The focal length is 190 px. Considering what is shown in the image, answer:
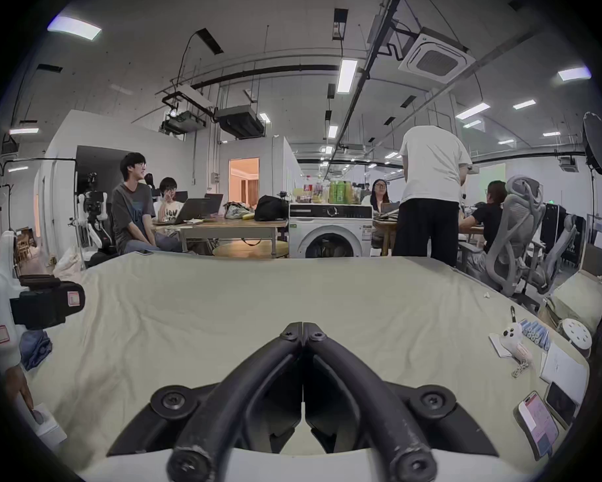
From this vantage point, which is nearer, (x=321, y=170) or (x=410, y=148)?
(x=410, y=148)

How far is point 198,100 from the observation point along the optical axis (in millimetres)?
3171

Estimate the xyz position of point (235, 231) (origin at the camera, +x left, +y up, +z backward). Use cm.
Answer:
(45.6, 6.8, -124.7)

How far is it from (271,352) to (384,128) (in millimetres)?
9452

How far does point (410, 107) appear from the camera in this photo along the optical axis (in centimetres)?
535.8

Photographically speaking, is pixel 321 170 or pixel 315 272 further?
pixel 321 170

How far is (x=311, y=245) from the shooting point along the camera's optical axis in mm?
1314

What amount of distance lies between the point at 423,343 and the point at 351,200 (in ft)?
3.453

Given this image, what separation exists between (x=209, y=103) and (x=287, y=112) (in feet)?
12.975

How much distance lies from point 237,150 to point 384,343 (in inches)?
264.14

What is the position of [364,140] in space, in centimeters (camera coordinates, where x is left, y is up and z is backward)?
(-289.2, 456.0, -742.5)

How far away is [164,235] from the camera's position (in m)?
1.335

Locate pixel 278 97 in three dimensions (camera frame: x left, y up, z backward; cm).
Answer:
(81.3, 525.8, -552.6)

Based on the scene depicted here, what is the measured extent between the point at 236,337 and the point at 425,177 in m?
1.196

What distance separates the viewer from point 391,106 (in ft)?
18.678

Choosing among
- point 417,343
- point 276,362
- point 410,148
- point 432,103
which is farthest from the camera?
point 432,103

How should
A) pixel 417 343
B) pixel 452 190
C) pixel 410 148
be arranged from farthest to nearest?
1. pixel 410 148
2. pixel 452 190
3. pixel 417 343

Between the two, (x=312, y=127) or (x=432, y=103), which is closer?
(x=432, y=103)

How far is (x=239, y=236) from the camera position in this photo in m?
1.281

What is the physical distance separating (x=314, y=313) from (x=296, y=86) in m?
7.091

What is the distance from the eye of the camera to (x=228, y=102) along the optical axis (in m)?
4.904

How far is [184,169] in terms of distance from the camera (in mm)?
4968

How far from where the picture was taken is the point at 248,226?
106.9cm
